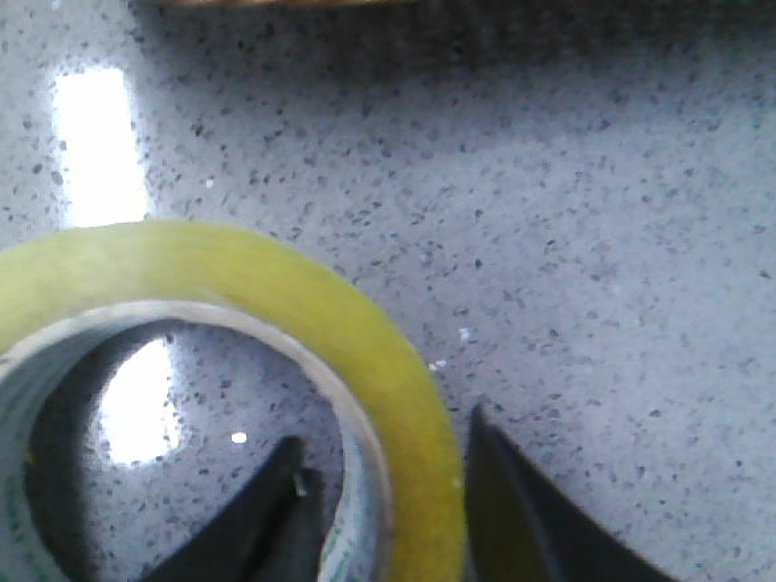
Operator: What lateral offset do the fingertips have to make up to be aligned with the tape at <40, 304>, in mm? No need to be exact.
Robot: left by 61
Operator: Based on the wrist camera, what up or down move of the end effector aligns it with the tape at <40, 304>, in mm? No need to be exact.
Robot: up by 31
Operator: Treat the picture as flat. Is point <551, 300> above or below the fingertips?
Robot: above
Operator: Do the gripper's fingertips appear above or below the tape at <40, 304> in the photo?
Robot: below
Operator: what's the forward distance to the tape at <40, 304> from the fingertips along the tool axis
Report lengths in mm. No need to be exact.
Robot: 7
